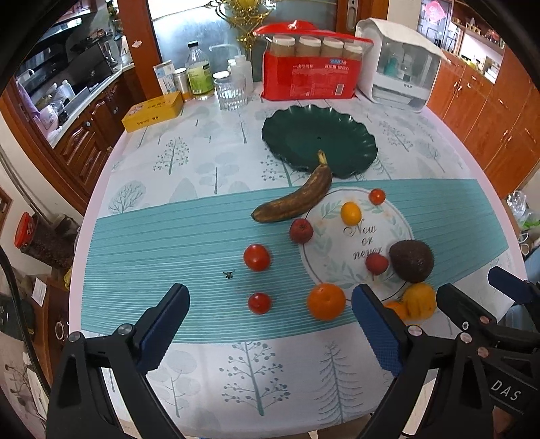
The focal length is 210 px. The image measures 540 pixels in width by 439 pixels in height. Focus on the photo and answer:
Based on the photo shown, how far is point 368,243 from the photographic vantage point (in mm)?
292

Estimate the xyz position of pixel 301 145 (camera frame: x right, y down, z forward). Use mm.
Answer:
(66, -167, 391)

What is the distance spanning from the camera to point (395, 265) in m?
0.248

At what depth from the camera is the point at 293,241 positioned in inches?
11.70

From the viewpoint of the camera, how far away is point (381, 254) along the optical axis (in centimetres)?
28.3

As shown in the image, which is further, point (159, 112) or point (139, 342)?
point (159, 112)

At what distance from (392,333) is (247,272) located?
22.6 cm

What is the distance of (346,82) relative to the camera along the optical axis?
18.02 inches

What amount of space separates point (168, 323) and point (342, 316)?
0.742ft

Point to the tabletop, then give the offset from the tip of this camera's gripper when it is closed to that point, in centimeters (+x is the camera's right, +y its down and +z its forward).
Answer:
[216, 162], offset (-10.2, -16.4, 25.0)

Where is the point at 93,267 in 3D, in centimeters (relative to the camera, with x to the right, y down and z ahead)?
(-32.5, 7.1, 27.8)

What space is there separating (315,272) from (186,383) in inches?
9.24

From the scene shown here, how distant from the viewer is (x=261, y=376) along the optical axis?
210mm

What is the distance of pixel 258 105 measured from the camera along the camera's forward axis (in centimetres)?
49.0

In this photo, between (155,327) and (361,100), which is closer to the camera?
(155,327)

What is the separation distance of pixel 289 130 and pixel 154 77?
0.512m

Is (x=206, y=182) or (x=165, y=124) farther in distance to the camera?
(x=165, y=124)

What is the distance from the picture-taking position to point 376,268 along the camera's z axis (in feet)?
0.823
